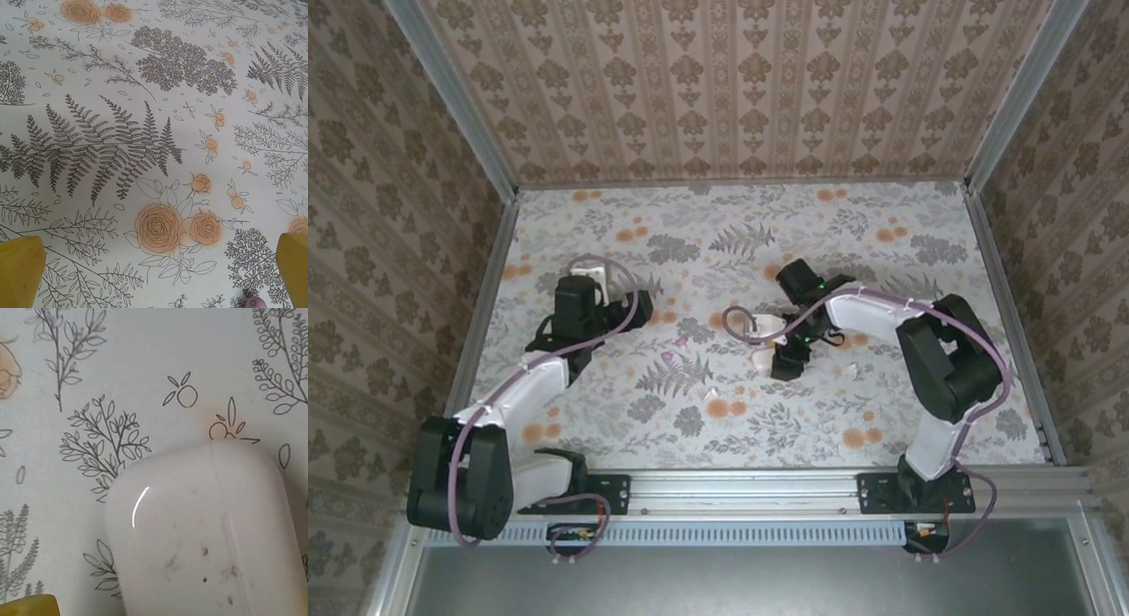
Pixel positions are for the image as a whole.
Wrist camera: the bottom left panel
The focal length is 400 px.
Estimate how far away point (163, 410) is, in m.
0.110
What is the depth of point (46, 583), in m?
0.113
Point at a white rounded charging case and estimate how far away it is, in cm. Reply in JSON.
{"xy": [208, 563], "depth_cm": 9.1}
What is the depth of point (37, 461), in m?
0.113
